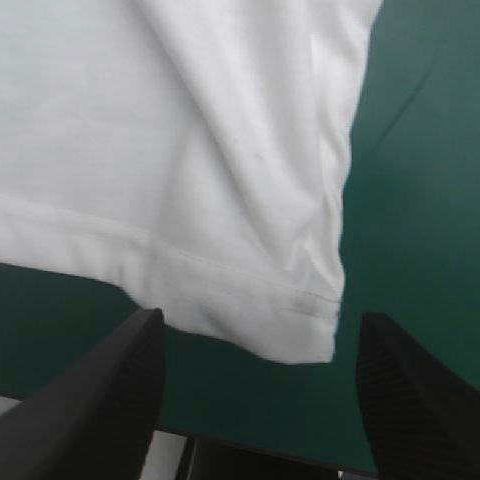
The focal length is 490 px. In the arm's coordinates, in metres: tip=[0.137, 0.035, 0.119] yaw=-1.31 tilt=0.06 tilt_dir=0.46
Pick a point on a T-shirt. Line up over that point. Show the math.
T-shirt: pixel (151, 147)
Where the gripper would land: (262, 285)
Error right in the picture ~ -0.035 m
Error up in the picture ~ 0.041 m
Picture right, in the arm's axes = (cos(yaw), sin(yaw)) = (cos(-1.31), sin(-1.31)) = (0.258, -0.966)
Picture up, in the arm's axes = (-sin(yaw), cos(yaw)) = (0.966, 0.258)
Move = error right * picture right + error up * picture up = -0.035 * (0.258, -0.966) + 0.041 * (0.966, 0.258) = (0.031, 0.044) m
Goal = tip + move = (0.137, 0.035) + (0.031, 0.044) = (0.168, 0.079) m
Distance to move = sqrt(0.031**2 + 0.044**2) = 0.054 m
Already lined up (within 0.02 m)? 0.054 >= 0.02, so no
